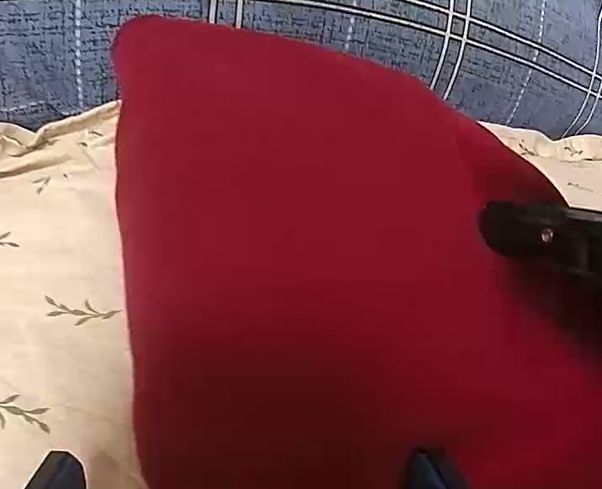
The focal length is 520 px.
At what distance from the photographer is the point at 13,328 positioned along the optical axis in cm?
15.2

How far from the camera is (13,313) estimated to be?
156 millimetres

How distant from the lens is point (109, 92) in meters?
0.270

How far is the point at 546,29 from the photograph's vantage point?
34.7 centimetres

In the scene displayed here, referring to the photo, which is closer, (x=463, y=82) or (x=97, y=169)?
(x=97, y=169)

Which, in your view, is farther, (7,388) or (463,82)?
(463,82)

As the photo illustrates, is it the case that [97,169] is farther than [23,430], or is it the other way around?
[97,169]

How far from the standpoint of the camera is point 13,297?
6.31 inches

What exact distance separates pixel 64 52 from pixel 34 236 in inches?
4.76

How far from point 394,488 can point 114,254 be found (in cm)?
13.0

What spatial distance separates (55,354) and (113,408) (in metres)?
0.028

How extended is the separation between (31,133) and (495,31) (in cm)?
31.4

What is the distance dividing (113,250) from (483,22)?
0.971ft

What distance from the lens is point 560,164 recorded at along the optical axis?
0.359m

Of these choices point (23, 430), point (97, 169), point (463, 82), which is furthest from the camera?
point (463, 82)

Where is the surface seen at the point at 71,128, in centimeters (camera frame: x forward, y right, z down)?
(26.0, -12.3, -6.7)

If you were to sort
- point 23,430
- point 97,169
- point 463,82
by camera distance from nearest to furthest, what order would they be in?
1. point 23,430
2. point 97,169
3. point 463,82

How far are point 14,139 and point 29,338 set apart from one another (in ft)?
0.486

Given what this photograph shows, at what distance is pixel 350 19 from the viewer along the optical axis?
0.299m

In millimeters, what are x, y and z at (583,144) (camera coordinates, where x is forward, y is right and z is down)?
(408, 251, -96)

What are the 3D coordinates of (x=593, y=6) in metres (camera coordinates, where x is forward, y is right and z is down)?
(0.349, 0.244, -0.205)

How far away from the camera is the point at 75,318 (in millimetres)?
161

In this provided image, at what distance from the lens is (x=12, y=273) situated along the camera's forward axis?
0.168 m
